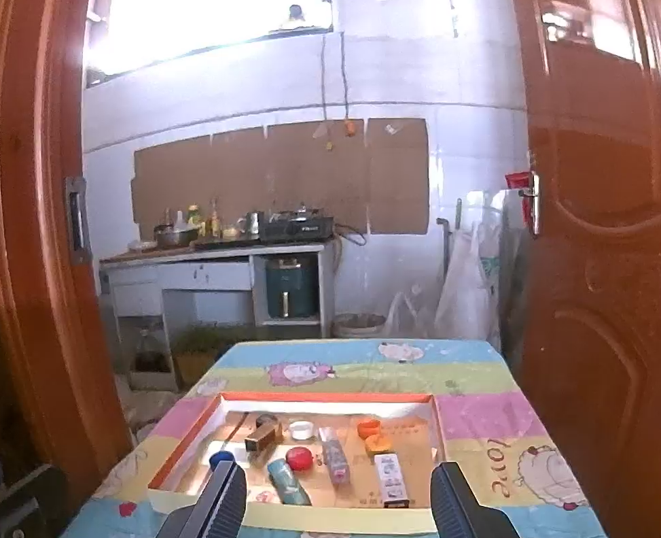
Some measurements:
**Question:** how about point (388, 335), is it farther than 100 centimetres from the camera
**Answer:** yes

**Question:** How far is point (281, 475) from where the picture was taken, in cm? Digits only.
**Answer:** 39

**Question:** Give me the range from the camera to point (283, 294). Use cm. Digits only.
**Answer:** 205

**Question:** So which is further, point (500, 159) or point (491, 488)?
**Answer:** point (500, 159)

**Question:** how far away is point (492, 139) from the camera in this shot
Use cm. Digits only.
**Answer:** 220

